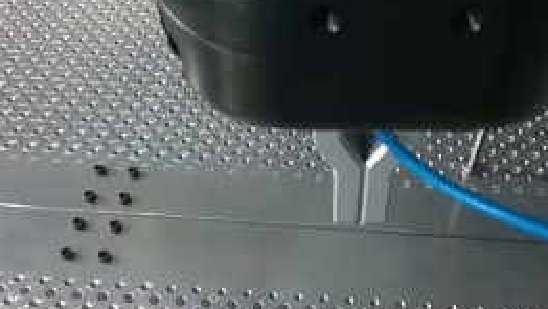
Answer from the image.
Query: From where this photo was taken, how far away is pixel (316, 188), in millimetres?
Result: 564 mm, roughly.
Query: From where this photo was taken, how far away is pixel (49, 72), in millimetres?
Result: 679 mm, roughly.
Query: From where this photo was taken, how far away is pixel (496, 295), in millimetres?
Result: 486 mm, roughly.
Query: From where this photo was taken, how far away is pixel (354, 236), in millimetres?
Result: 528 mm, roughly.
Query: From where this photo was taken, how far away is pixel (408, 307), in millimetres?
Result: 481 mm, roughly.
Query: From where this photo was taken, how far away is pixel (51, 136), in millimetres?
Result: 616 mm, roughly.
